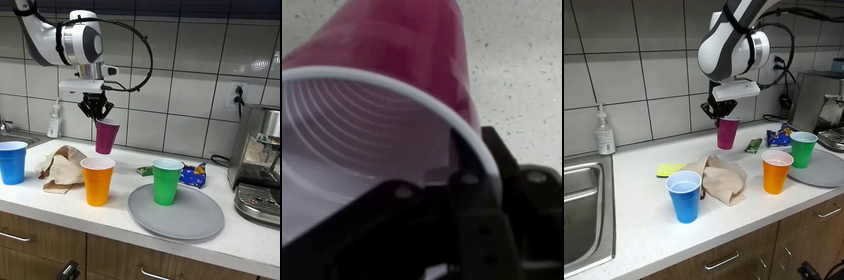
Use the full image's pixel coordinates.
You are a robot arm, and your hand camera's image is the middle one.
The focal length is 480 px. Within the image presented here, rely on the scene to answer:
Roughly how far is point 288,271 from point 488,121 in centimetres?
28.8

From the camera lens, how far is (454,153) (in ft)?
0.49

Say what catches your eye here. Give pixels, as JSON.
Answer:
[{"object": "magenta cup", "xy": [398, 28]}]

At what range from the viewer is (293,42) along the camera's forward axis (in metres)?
0.32

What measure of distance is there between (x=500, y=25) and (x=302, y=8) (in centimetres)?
13.3

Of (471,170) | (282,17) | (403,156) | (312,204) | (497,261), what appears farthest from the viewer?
(282,17)

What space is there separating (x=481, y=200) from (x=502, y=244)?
24mm

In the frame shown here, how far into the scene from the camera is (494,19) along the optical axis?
0.32 metres

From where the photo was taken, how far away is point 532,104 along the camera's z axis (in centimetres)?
36.0

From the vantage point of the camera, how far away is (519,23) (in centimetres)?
32.0

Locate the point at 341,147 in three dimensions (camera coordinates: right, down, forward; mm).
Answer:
(-32, 3, 187)

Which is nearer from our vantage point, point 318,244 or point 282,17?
point 318,244

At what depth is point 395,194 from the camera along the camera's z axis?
120 mm

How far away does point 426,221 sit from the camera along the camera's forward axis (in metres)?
0.12

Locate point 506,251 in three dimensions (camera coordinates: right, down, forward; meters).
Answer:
(0.016, 0.021, 0.094)

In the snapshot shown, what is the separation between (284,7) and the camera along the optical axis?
30.7 centimetres

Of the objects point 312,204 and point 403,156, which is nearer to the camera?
point 312,204

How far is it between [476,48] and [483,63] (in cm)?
1.4
